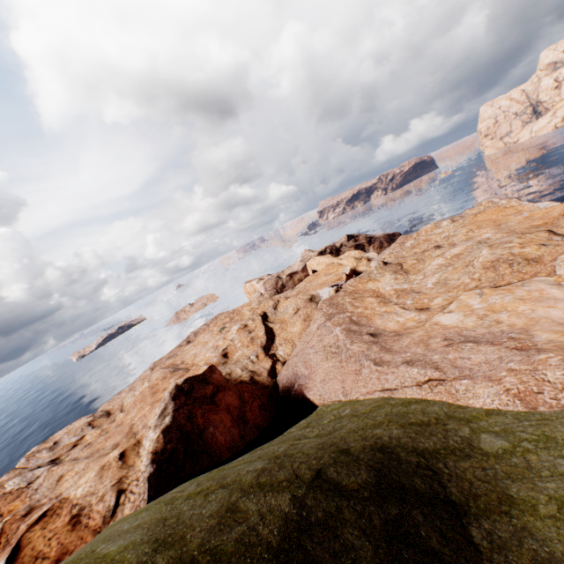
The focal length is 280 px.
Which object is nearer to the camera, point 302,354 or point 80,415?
point 302,354

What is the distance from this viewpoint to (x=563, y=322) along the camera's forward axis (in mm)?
18656

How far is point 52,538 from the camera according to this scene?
13312 millimetres

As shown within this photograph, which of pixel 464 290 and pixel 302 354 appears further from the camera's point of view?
pixel 302 354

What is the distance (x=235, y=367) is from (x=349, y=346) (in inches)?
692

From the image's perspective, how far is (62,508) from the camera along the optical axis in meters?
14.6

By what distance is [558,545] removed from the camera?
8.16 m

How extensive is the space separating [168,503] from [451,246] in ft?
142

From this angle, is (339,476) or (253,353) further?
(253,353)

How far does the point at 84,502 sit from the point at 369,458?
14672 millimetres

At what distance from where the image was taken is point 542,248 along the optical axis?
1046 inches

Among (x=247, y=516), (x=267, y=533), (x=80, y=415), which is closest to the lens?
(x=267, y=533)

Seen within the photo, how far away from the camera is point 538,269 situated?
25.4 metres

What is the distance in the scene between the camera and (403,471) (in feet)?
36.6

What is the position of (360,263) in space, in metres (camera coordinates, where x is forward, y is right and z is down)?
(67.94, 19.00, -4.56)

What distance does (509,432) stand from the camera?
13516 millimetres

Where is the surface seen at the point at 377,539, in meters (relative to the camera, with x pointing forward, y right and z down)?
(7.90, 2.68, 7.22)

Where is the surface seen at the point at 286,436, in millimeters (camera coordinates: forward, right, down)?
(19312, 332, 10592)

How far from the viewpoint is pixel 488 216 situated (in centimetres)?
4206

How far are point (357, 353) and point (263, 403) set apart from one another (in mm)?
10637

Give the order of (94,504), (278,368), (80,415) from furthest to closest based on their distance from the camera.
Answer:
(80,415)
(278,368)
(94,504)

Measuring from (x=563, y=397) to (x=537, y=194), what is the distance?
85420 millimetres

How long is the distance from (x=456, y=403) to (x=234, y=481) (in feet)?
46.2
